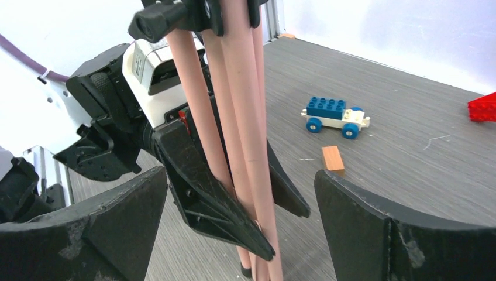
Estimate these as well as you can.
[request] Suppose the robot spins its wrist half a turn around the camera's viewing axis. Would the small wooden block near <333, 158> then appear right or left of the red block near <482, 106>?
[reply] right
[request] If x increases rightward in the image, is the image x of the red block near <482, 106> minus the image x of the small wooden block near <333, 158> negative or positive?
[reply] positive
[request] To increase the gap between the legs near <245, 134> and the blue toy car near <336, 114> by moving only the legs near <245, 134>, do I sweep it left or right in the image?
[reply] left
[request] Is it correct to say that the red block near <482, 106> sits farther from the camera than the legs near <245, 134>?
[reply] yes
[request] If the true camera distance of the legs near <245, 134> were mistakenly recorded as the distance of the small wooden block near <333, 158>, would the recorded value for the small wooden block near <333, 158> be too high or too low?
[reply] too low
[request] A horizontal scan of the image sees the blue toy car near <336, 114> before the legs near <245, 134>. At which edge, left or right, does the scan finish?
[reply] left
